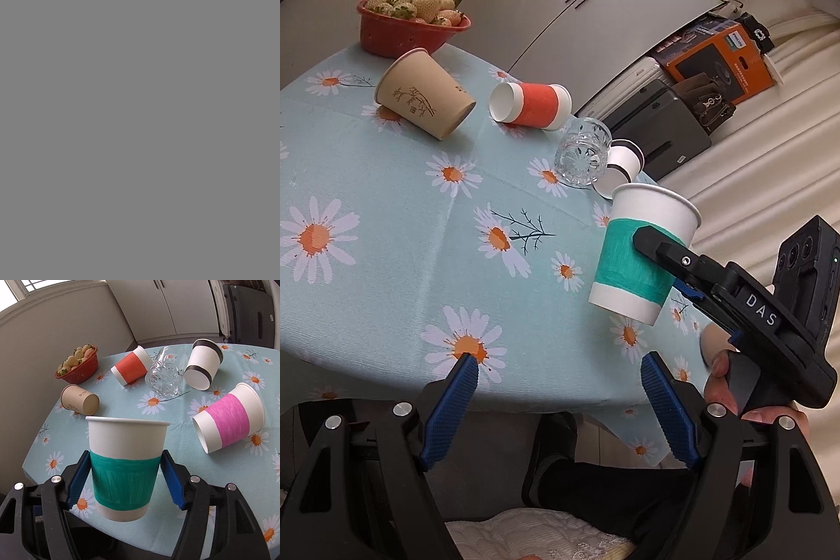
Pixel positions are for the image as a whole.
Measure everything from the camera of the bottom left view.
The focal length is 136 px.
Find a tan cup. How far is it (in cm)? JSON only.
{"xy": [80, 402], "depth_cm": 28.9}
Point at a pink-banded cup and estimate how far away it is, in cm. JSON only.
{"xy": [230, 417], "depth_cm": 12.2}
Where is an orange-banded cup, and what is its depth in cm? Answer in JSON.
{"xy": [130, 366], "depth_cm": 29.2}
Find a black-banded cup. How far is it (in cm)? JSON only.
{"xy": [203, 365], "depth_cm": 19.6}
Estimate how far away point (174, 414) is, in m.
0.229
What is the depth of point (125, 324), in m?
1.301
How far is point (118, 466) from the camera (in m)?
0.089
